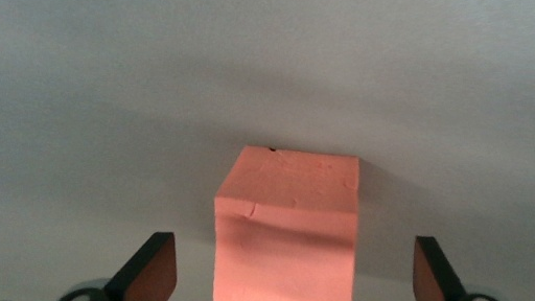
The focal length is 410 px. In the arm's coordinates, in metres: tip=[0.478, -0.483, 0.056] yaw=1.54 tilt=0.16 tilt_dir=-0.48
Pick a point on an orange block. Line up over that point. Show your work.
Orange block: pixel (287, 236)
Where the gripper would land: (297, 251)
Error right in the image ≈ -0.003 m
Error up in the image ≈ 0.007 m
Image right, in the arm's axes = (cos(yaw), sin(yaw)) = (cos(1.54), sin(1.54)) = (0.031, 1.000)
Image up, in the arm's axes = (-sin(yaw), cos(yaw)) = (-1.000, 0.031)
Move = error right × image right + error up × image up = -0.003 × (0.031, 1.000) + 0.007 × (-1.000, 0.031) = (-0.007, -0.003) m
New position = tip + move = (0.478, -0.483) + (-0.007, -0.003) = (0.471, -0.486) m
Length of the move = √((-0.007)² + (-0.003)²) = 0.008 m
Lined up to begin with (within 0.02 m)? 0.008 < 0.02, so yes
